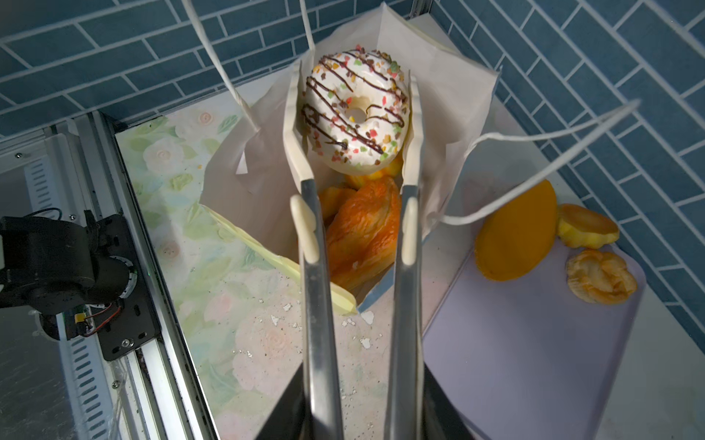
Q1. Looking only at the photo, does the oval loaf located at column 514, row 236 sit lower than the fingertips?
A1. No.

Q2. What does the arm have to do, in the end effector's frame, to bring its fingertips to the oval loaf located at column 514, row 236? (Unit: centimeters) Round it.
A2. Right 24 cm, down 9 cm, forward 27 cm.

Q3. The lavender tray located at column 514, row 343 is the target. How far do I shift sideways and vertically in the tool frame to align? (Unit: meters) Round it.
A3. Right 0.25 m, down 0.24 m.

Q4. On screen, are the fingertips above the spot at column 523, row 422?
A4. Yes.

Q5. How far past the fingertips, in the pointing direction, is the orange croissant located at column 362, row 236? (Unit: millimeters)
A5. 146 mm.

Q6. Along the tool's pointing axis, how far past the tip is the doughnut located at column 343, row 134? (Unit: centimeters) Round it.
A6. 8 cm.

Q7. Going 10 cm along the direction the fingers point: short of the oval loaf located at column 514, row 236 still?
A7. Yes.

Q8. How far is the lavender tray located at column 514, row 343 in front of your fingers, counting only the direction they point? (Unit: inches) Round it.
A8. 8 in.

